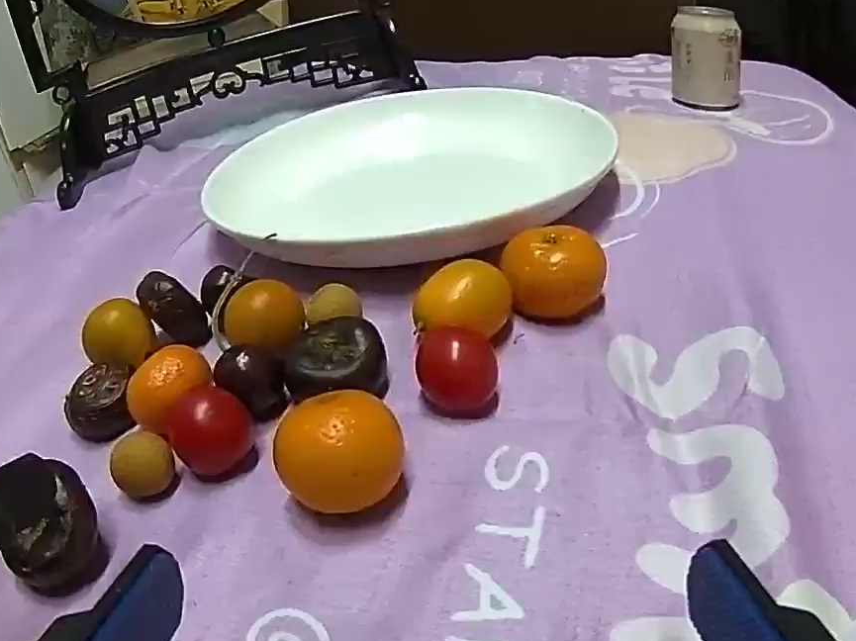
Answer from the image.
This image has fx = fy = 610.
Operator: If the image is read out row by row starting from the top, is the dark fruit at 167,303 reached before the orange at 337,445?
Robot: yes
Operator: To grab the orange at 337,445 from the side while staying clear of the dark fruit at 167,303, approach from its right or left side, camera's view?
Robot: right
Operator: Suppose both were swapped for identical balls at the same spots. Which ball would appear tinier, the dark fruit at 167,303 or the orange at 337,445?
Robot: the dark fruit
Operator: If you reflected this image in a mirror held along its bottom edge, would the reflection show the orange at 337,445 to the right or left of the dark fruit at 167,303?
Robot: right
